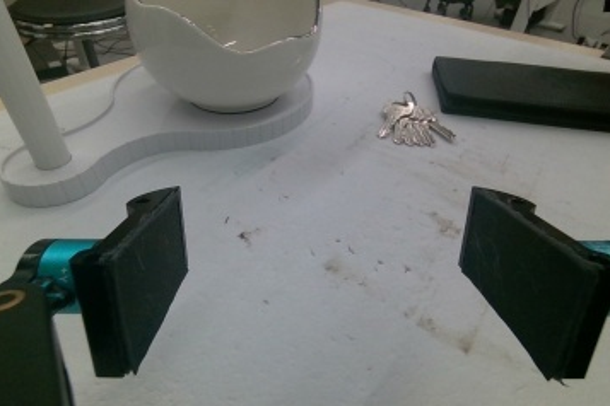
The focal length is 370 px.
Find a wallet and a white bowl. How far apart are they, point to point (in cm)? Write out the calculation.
Wallet: at (535, 94), depth ≈ 31.6 cm
White bowl: at (226, 50), depth ≈ 22.1 cm
Offset in the image plane ≈ 24.9 cm
Depth offset = 31.6 - 22.1 = 9.5 cm
Straight-line distance = √(offset in the image plane² + depth offset²) = √(24.9² + 9.5²) = 26.7 cm
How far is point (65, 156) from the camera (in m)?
0.223
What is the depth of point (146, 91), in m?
0.300
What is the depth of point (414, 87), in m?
0.361
